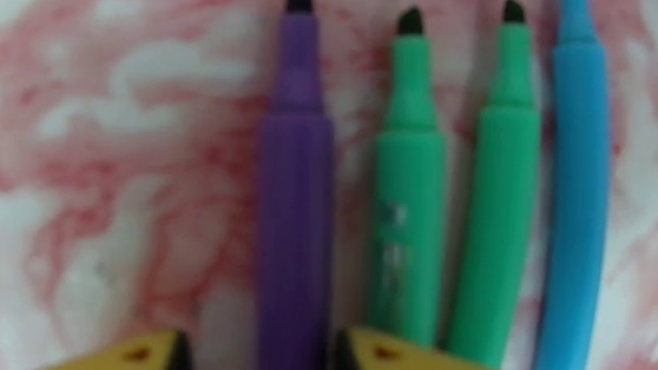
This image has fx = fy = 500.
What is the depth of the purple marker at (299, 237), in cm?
9.6
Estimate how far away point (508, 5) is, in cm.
10.3
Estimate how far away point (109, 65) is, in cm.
9.9
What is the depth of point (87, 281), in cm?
9.6
